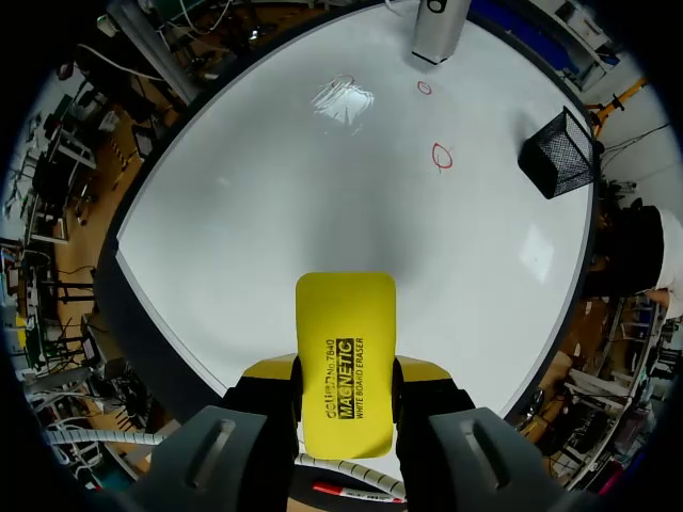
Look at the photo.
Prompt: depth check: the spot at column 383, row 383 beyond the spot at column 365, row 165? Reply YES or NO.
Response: NO.

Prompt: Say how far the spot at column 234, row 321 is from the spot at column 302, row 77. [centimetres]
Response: ~30.9 cm.

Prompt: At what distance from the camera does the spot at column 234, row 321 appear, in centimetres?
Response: ~19.8 cm.

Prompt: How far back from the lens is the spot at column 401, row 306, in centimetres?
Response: ~20.0 cm.

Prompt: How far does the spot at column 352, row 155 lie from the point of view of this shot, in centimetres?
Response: ~21.0 cm.

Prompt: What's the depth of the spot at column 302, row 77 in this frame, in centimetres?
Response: ~22.0 cm.

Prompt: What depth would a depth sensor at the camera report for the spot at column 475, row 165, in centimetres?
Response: ~21.0 cm.

